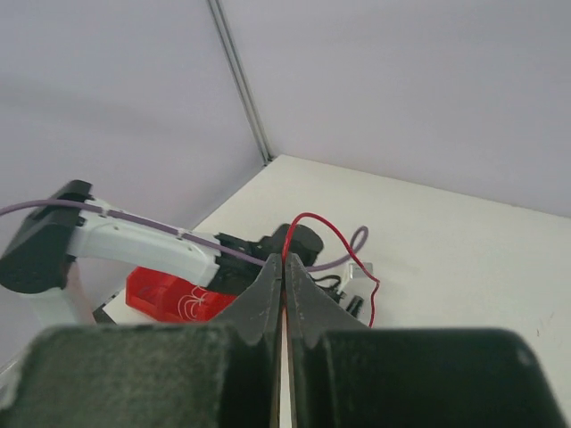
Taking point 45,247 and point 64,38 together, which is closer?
point 45,247

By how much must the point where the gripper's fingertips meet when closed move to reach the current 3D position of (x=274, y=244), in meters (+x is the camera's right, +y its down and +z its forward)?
(-0.016, 0.020, 0.356)

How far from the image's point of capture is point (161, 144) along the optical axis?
92.8cm

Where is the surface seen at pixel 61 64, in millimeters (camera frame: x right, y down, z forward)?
(-464, -317, 708)

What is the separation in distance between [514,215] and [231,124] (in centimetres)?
79.6

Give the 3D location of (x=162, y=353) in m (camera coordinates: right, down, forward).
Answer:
(-0.011, 0.012, 0.032)

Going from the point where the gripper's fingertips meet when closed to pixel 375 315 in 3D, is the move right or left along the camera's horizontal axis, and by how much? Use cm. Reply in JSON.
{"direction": "right", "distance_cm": 16.7}

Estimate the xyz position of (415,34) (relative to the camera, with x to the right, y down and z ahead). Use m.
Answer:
(0.246, -0.352, 0.658)

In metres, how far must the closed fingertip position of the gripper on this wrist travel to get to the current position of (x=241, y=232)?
0.78

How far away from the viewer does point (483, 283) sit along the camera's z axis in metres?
0.64

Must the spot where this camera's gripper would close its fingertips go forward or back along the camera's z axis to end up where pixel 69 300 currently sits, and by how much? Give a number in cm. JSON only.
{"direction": "forward", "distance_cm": 29.7}

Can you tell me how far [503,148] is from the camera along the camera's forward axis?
2.261 feet

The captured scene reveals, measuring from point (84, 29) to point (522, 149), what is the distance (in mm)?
919

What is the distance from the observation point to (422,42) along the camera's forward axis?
65.9cm

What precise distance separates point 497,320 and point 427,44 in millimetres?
516

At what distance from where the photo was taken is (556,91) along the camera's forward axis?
57.6 cm

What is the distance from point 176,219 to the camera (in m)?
1.03

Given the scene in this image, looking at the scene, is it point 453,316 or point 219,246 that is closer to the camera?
point 219,246

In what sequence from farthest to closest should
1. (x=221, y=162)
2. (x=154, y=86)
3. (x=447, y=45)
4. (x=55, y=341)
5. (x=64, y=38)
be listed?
(x=221, y=162) > (x=154, y=86) > (x=64, y=38) > (x=447, y=45) > (x=55, y=341)

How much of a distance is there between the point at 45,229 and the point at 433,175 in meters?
0.78

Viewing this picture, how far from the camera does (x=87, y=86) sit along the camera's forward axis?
756 mm

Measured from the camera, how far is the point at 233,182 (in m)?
1.16

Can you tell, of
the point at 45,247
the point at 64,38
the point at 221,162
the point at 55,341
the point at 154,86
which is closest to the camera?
the point at 55,341

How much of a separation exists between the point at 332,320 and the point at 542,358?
0.61 m

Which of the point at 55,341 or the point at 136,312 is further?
the point at 136,312

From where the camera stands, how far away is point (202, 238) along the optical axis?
465 mm

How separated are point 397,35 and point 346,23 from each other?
117mm
